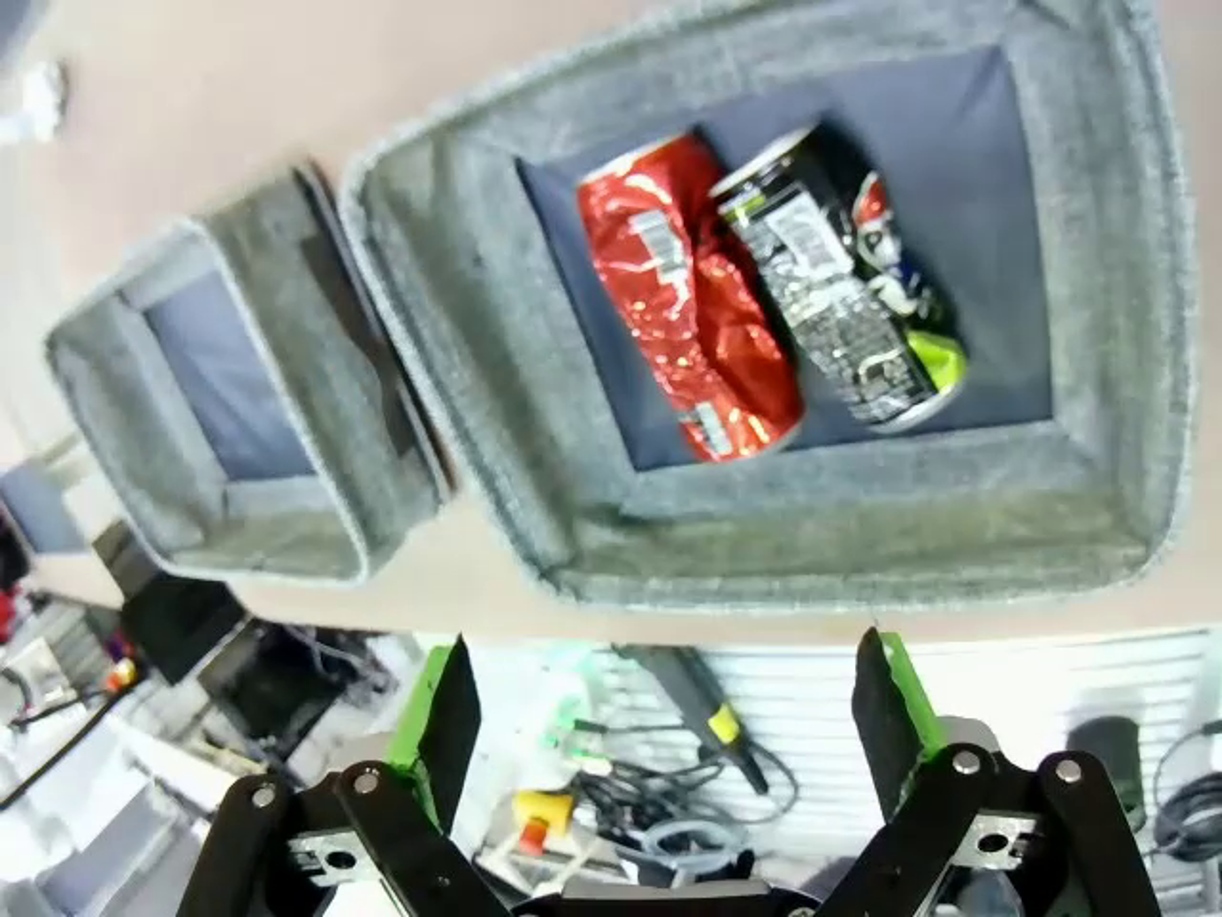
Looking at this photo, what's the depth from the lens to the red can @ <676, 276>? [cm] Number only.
24.6
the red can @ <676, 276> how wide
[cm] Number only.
4.9
